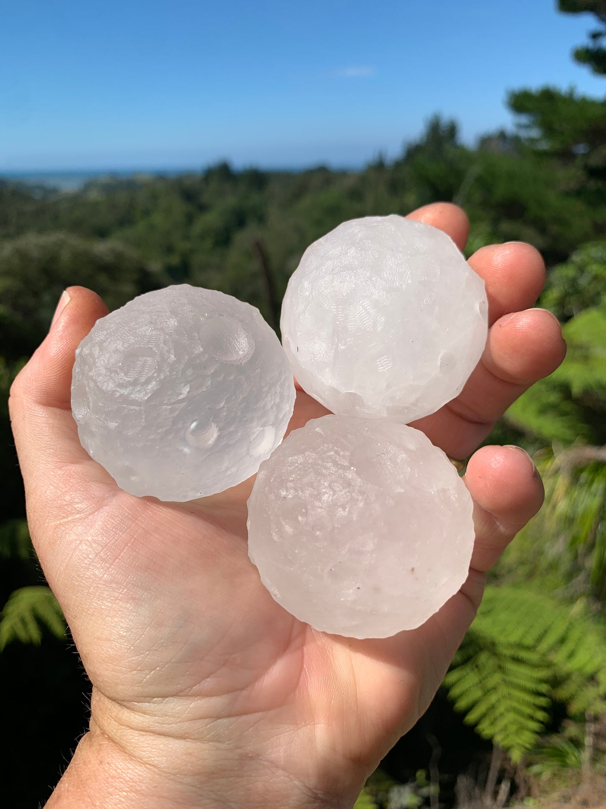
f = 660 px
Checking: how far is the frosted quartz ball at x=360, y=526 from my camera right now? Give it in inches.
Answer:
5.3 inches
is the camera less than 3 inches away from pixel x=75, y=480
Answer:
no
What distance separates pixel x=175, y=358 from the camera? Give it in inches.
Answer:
5.8 inches
